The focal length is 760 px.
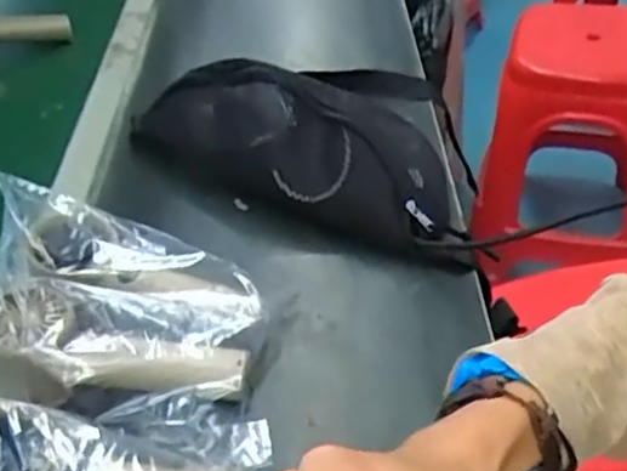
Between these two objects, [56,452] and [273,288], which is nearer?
[56,452]

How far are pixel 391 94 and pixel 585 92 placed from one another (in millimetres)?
731

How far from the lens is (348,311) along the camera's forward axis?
533mm

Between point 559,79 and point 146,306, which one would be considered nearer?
point 146,306

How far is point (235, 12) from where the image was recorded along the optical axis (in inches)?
39.84

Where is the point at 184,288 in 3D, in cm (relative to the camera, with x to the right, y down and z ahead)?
(-8.3, 3.4, 49.9)

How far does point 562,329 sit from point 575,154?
56.66 inches

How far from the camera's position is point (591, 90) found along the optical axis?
1.321 meters

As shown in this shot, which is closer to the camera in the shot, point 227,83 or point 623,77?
point 227,83

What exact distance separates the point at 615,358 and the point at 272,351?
226 mm

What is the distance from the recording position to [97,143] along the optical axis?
2.262 feet

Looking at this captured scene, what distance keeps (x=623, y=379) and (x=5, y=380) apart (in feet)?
1.209

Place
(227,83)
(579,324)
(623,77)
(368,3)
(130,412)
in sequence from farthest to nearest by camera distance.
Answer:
(623,77) → (368,3) → (227,83) → (130,412) → (579,324)

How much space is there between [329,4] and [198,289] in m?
0.696

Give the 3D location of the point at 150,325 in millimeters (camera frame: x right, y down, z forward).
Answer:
(-99, 56, 472)

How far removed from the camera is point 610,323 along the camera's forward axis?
1.226 feet

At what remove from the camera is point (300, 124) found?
2.003ft

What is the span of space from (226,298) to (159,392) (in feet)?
0.253

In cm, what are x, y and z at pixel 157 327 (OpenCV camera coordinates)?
(-9.5, 5.6, 47.2)

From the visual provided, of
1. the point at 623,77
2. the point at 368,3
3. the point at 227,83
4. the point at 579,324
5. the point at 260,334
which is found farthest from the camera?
the point at 623,77

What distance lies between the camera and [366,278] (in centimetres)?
55.4

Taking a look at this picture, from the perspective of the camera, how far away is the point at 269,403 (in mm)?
475

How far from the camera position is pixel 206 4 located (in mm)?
984
